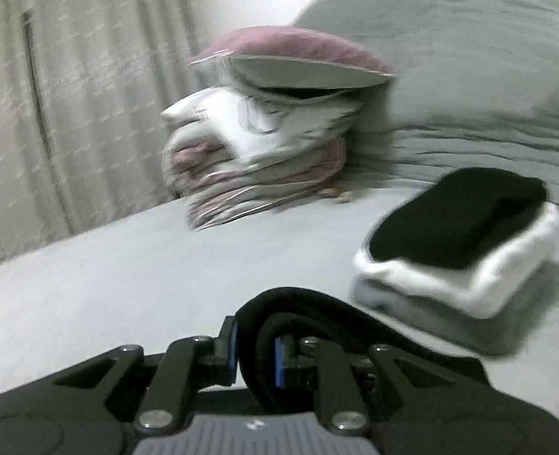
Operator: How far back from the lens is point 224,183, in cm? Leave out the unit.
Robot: 82.8
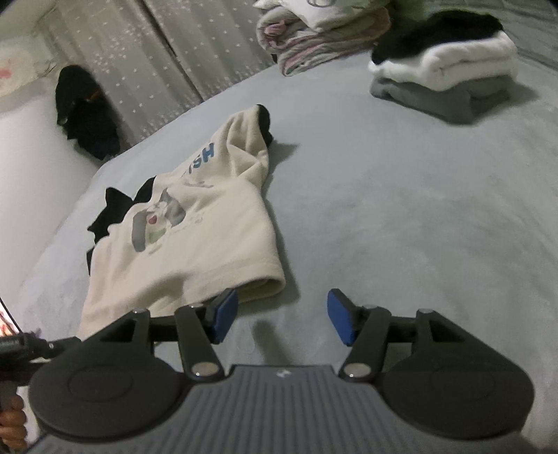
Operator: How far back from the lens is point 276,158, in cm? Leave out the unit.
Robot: 33.6
